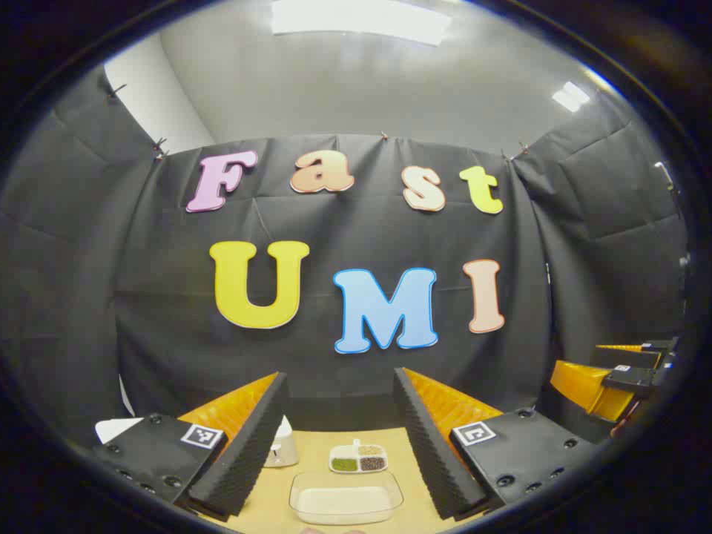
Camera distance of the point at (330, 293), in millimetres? 813 mm
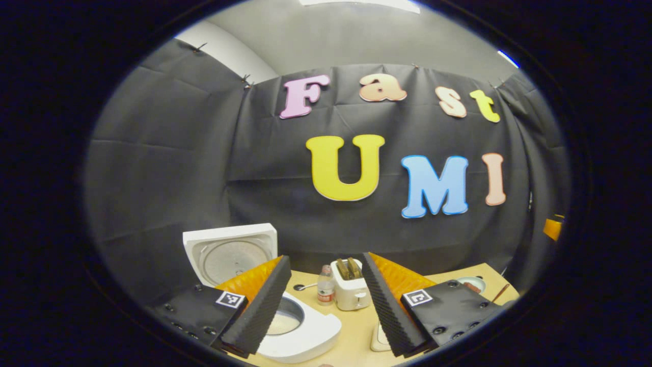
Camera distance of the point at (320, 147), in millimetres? 764 mm
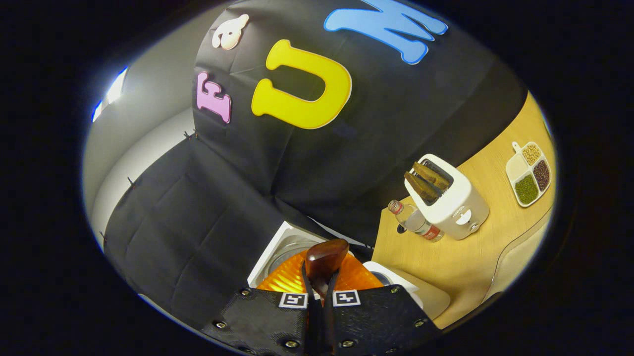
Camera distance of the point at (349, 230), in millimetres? 768 mm
